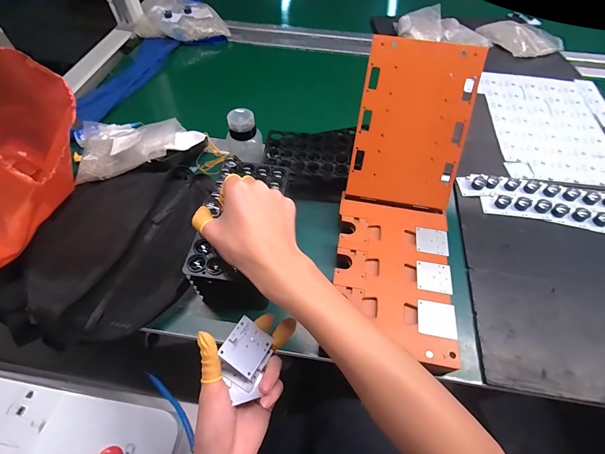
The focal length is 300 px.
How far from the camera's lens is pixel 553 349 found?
1.315 ft

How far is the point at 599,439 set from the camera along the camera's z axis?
72.3 cm

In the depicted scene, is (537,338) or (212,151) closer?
(537,338)

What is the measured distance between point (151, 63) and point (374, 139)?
642 mm

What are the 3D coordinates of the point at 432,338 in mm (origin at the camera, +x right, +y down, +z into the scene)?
(163, 140, 380)

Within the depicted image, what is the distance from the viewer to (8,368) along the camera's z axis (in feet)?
1.825

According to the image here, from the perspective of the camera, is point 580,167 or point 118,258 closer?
point 118,258

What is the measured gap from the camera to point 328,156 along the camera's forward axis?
51.6 centimetres

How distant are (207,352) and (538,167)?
0.668m

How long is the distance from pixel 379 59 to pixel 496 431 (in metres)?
1.036

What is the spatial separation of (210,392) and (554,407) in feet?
3.200

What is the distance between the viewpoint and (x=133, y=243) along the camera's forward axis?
17.94 inches

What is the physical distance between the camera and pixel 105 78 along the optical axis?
76.3 centimetres

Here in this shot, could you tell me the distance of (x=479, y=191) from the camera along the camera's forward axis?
0.546 meters

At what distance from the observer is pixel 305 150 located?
52.5 cm

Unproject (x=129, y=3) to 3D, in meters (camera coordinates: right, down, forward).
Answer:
(-0.491, -0.634, 0.859)

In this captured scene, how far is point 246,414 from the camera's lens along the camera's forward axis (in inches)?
12.35

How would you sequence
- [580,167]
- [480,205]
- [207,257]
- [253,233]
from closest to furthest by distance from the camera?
[253,233], [207,257], [480,205], [580,167]

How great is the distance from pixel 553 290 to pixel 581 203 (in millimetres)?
194

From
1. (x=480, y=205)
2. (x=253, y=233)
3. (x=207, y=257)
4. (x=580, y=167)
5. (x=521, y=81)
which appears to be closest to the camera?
(x=253, y=233)

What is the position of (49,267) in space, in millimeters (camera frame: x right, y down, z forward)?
(-338, 53, 404)

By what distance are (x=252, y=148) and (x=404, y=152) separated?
267 mm

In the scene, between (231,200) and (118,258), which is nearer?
(231,200)
